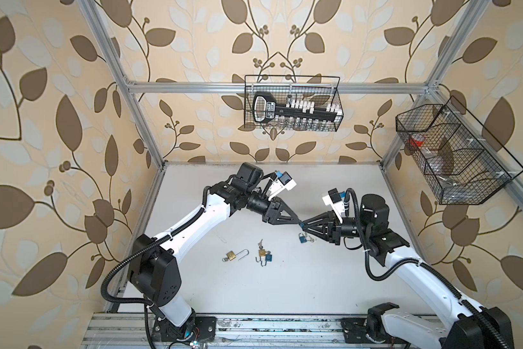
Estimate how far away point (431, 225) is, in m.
0.941
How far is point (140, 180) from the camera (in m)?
1.072
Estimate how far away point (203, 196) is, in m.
0.555
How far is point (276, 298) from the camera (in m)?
0.821
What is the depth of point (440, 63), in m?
0.855
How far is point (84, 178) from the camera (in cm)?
76.1
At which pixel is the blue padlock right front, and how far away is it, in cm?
(302, 239), 95.3 cm
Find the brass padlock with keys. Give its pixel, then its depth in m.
(261, 252), 0.917 m
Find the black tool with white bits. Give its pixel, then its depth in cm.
(266, 109), 86.3 cm
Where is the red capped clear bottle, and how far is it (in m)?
(416, 140), 0.891 m
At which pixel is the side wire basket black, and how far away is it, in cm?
(462, 164), 74.0 cm
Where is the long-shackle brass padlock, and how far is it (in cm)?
(230, 255), 91.0 cm
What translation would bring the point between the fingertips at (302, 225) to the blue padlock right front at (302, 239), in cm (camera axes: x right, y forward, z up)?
4.6, 25.1, -9.7
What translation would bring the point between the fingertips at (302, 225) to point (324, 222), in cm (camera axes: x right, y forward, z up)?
5.3, -4.5, 1.5
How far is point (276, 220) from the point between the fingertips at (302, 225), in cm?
9.4
